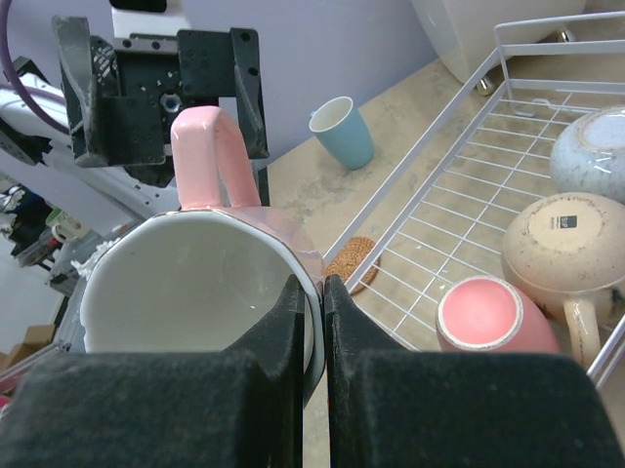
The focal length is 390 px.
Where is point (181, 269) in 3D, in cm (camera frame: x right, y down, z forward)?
(-5.6, 1.2, 15.4)

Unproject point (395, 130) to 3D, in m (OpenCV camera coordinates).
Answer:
(0.137, -0.195, 0.685)

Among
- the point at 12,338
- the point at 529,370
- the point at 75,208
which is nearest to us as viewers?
the point at 529,370

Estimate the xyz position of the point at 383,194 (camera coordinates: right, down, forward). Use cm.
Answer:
(7.7, -5.4, 45.9)

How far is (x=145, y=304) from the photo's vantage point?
14.5cm

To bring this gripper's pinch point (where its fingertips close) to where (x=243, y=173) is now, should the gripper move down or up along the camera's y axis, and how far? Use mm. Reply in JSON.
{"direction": "up", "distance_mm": 41}

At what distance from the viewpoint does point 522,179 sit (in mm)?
477

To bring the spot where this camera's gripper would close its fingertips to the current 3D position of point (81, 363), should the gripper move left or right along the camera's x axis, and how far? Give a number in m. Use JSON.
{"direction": "left", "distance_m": 0.021}

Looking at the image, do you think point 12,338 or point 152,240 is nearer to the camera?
point 152,240

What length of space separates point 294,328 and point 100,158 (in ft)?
0.68

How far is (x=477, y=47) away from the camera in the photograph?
0.52 meters

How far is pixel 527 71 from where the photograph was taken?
590 mm

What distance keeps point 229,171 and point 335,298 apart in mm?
62

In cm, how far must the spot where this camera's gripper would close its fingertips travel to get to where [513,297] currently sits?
16.7

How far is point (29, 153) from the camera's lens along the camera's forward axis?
514 mm

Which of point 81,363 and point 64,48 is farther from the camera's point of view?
point 64,48

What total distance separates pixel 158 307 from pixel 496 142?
526 millimetres

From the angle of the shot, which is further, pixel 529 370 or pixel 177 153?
pixel 177 153

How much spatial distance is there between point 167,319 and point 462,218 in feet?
1.40

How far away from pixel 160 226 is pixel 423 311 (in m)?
0.38

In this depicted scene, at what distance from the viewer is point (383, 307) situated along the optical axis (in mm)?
482

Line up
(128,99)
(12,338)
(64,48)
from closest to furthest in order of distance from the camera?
(64,48)
(128,99)
(12,338)

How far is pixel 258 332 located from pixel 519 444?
2.60 inches

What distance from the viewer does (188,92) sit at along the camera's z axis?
294 mm

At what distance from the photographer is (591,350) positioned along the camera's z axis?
251 millimetres

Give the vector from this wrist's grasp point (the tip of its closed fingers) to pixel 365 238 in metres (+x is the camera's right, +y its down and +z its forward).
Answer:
(0.069, -0.017, 0.412)

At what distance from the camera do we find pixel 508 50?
1.564 feet
